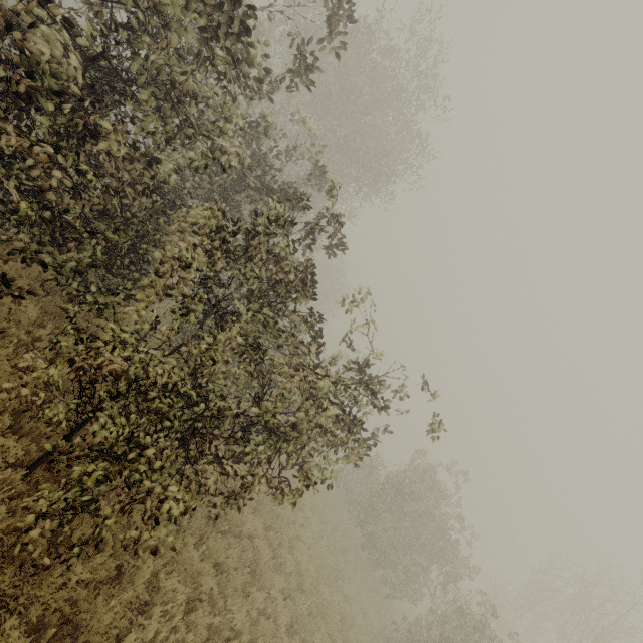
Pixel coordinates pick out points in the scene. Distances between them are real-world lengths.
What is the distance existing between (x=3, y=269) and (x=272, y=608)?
9.74 metres

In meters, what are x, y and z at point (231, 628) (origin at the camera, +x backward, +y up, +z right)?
(-6.63, -6.33, -1.86)

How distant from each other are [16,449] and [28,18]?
17.4ft

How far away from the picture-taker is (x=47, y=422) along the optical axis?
4.13m

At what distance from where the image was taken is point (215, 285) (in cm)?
425

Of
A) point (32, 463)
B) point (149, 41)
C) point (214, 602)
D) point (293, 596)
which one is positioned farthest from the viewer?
point (293, 596)

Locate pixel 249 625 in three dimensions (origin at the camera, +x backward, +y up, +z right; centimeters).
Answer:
(-717, -678, -160)

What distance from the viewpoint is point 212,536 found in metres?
7.32

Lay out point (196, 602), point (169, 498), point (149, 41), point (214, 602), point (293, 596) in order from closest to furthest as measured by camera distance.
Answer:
point (169, 498)
point (149, 41)
point (196, 602)
point (214, 602)
point (293, 596)

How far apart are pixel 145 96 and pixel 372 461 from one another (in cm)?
2352

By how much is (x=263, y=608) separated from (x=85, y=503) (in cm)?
653

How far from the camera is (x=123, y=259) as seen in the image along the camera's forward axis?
7586 millimetres

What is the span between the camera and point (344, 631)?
11180 mm

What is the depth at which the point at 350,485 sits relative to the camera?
21.2 m

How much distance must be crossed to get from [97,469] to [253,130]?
6490mm

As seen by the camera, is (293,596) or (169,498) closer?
(169,498)

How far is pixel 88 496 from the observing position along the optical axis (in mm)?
3609

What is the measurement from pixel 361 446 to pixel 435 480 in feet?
57.2

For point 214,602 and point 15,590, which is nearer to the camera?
point 15,590

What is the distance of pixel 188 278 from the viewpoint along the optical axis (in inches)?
151

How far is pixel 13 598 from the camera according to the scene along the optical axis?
3.60 metres

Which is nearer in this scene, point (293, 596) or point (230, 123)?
point (230, 123)

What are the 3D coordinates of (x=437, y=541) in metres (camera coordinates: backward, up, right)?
(-17.14, -11.70, 6.19)
